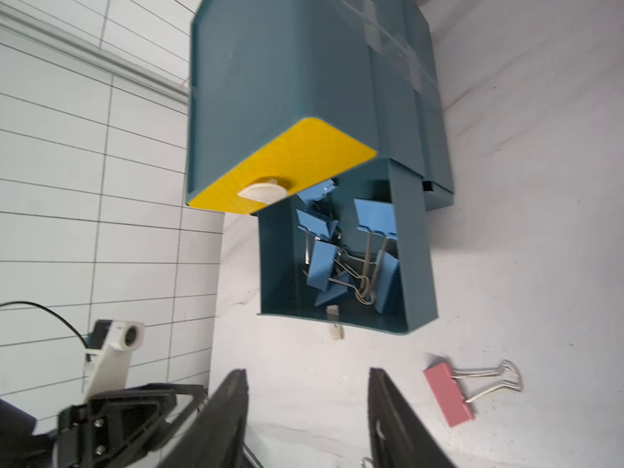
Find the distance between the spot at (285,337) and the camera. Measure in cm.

48.5 centimeters

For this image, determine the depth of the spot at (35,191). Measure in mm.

496 millimeters

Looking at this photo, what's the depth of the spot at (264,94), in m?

0.171 meters

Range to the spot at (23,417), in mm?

240 millimeters

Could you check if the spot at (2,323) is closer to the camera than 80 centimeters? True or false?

true

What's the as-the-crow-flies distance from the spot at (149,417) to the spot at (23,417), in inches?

4.8 inches

